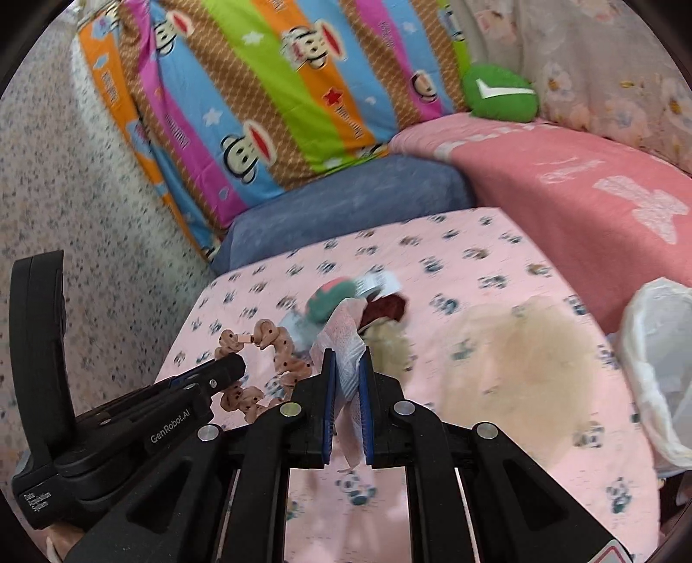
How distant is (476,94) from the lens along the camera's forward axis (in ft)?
2.768

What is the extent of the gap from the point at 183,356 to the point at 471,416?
0.455 m

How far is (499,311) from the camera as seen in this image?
27.9cm

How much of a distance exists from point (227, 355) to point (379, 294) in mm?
208

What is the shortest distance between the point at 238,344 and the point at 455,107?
127.3 cm

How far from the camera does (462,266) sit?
14.02 inches

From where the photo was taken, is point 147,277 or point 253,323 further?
point 147,277

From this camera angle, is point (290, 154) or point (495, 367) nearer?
point (495, 367)

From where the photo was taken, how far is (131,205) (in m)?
0.579

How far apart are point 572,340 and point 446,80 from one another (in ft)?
3.829

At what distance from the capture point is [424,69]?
30.59 inches

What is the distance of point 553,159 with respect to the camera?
453mm

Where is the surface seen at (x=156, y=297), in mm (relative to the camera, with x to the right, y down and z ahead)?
(-583, 17, 667)

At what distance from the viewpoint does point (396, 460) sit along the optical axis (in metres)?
0.065

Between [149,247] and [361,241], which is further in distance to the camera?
[149,247]

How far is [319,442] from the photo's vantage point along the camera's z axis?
2.64 inches

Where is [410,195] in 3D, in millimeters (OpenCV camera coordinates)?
(168, -259, 678)
